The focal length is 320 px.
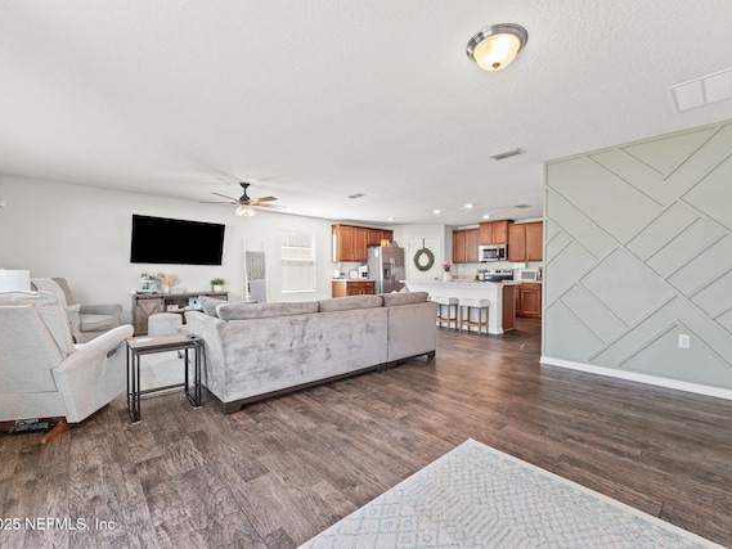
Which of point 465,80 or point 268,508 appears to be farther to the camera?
point 465,80

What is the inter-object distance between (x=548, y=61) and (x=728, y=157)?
7.43ft

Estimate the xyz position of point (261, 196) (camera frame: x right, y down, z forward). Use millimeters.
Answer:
(-1851, -1418, 5850)

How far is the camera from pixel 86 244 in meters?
5.46

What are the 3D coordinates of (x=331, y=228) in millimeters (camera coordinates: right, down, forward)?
(-899, -1254, 8636)

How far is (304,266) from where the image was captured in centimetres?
821

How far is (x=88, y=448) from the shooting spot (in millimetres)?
2172

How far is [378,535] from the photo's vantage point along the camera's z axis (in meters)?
1.39

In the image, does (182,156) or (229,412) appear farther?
(182,156)

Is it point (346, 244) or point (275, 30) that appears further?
point (346, 244)

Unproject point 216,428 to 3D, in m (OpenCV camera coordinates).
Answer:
(-1.09, 1.14, 2.42)

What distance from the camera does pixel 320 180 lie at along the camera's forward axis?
4851mm

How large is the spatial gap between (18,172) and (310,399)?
5.37 m

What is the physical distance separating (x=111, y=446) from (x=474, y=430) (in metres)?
2.46

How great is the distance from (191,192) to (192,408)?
4.11 m

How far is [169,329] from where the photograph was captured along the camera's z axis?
187 inches

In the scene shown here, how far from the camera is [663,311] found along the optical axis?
3.05m

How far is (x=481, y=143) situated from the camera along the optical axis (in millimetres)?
3329

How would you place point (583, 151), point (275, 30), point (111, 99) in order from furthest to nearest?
point (583, 151)
point (111, 99)
point (275, 30)

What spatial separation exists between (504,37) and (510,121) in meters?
1.21

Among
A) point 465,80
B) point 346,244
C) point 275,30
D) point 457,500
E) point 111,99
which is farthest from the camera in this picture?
point 346,244

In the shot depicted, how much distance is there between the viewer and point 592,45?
1826 millimetres

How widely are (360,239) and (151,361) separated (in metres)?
5.78
